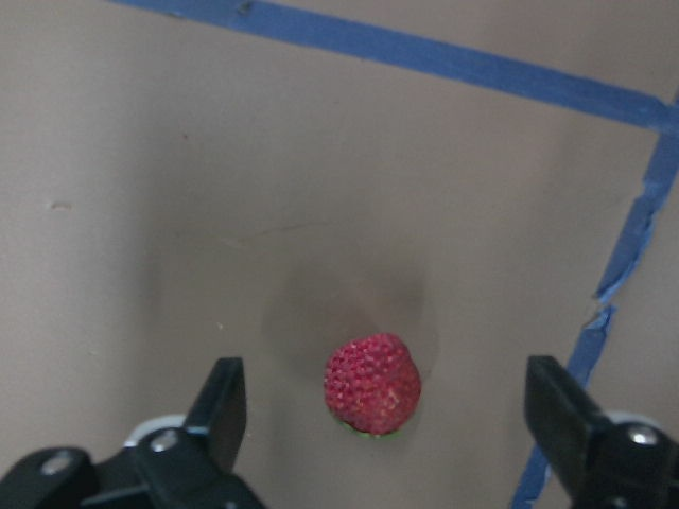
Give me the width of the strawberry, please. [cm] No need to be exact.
3

